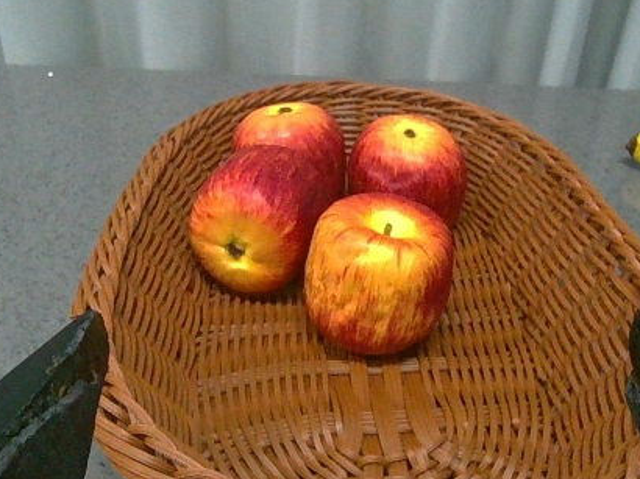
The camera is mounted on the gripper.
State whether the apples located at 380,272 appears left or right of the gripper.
From what I can see, right.
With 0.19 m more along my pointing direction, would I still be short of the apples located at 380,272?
nope
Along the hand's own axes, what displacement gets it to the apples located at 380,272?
Shift 0.023 m right, 0.087 m down and 0.127 m forward.
